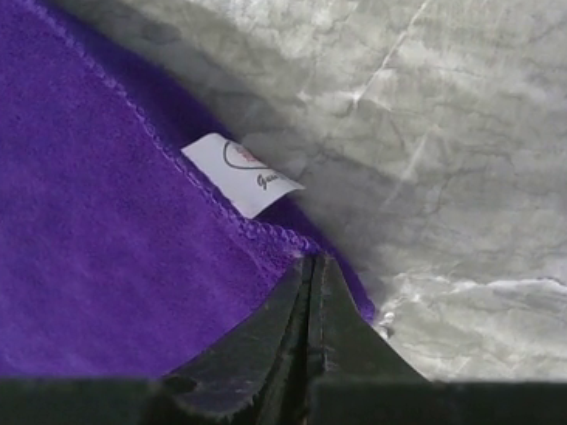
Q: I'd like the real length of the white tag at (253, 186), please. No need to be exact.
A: 3 cm.
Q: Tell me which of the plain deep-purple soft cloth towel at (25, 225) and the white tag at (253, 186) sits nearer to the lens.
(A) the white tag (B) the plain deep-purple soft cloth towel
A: A
